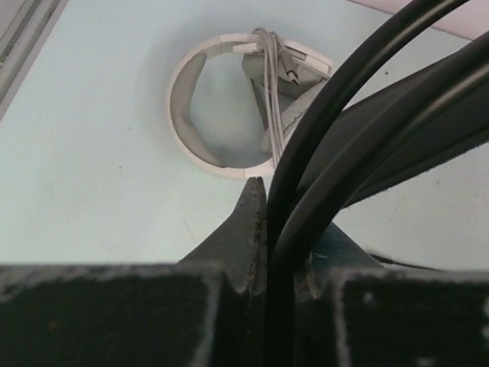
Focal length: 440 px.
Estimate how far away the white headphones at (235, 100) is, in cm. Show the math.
Real span: about 16.9 cm
Opposite edges: (197, 164), (276, 34)
Apparent span = sqrt((276 - 197)^2 + (164 - 34)^2) = 152 px
Distance = focal length * real span / apparent span = 440 * 16.9 / 152 = 48.9 cm
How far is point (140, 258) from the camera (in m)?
0.465
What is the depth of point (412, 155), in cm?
8.7
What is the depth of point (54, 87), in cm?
52.0
